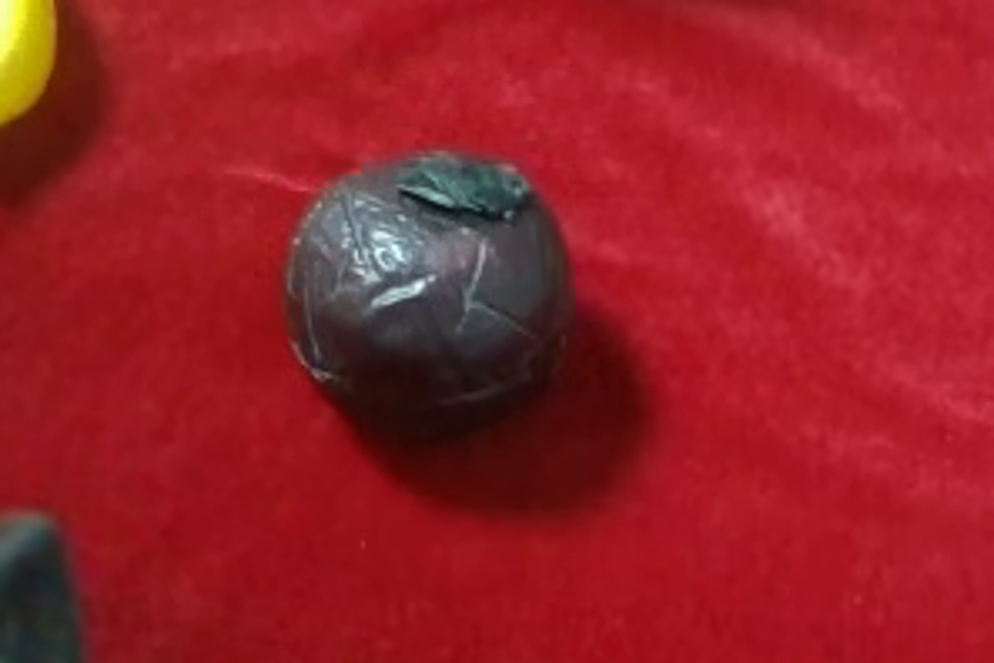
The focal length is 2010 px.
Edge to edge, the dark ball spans 6 centimeters.
